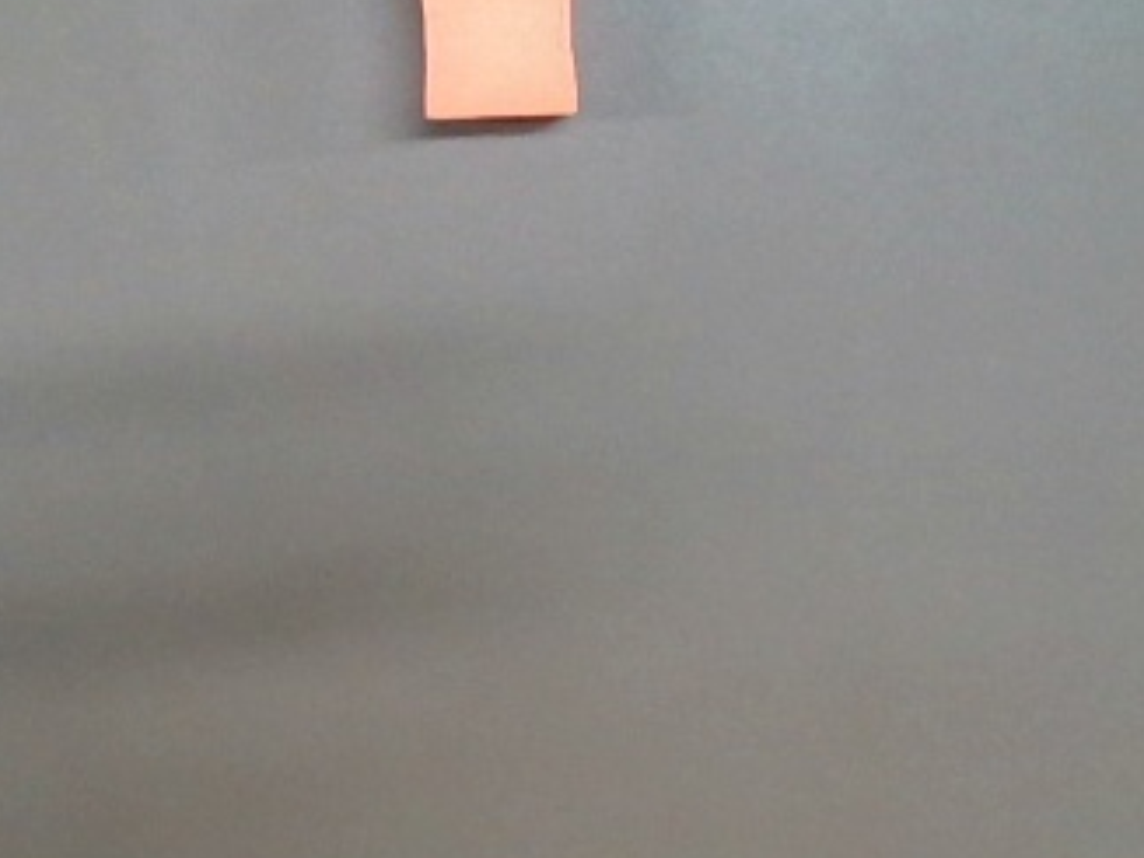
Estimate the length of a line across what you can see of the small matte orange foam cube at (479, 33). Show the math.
Real size: about 5.6 cm
Edges: (423, 35), (567, 30)
Size in the image = sqrt((567 - 423)^2 + (35 - 30)^2) = 144 px
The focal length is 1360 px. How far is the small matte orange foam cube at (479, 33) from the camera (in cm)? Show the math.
Depth = focal length * real size / size in the image = 1360 * 5.6 / 144 = 52.9 cm
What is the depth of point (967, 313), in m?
0.594
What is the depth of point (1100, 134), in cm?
57.5
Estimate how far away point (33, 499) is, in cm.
62.2
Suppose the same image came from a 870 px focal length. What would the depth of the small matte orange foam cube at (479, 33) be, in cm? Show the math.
Depth = focal length * real size / size in the image = 870 * 5.6 / 144 = 33.8 cm
